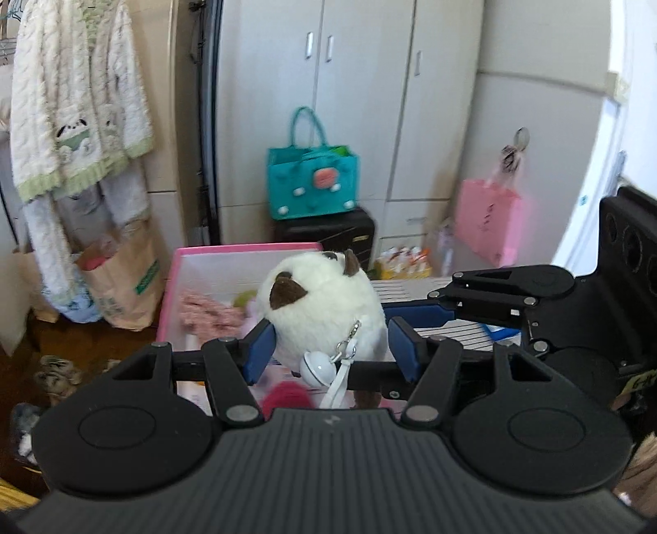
Is it the case that the spot at x=272, y=287 lies farther from the camera than the spot at x=246, y=170? (Y/N)
Answer: N
distance camera the spot at x=435, y=21
Tell me briefly.
Answer: Roughly 88.7 cm from the viewpoint.
Tell me the distance from the viewpoint to the spot at x=142, y=336. Answer in a sentence.
Answer: The camera is 111.6 cm from the spot at x=142, y=336.
Report the point-to-point distance between the spot at x=435, y=21 and the spot at x=201, y=192. Tell me briefly.
Answer: Close to 122.9 cm.
How far away from the viewer does the spot at x=130, y=306 sit? Tell me briefly.
Answer: Approximately 90.3 cm.
How far back from the lens is the spot at x=413, y=315? Tell me briefly.
Answer: About 18.3 cm from the camera.
